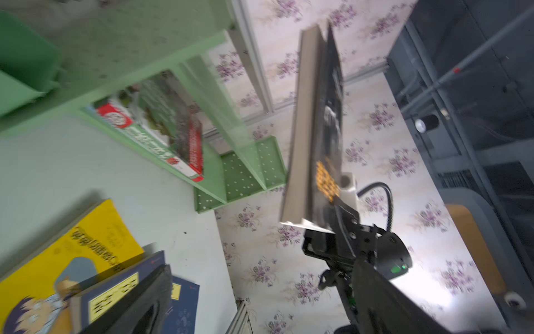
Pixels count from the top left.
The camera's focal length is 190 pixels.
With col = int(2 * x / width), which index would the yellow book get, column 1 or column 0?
Column 0
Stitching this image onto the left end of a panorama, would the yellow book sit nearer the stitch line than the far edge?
No
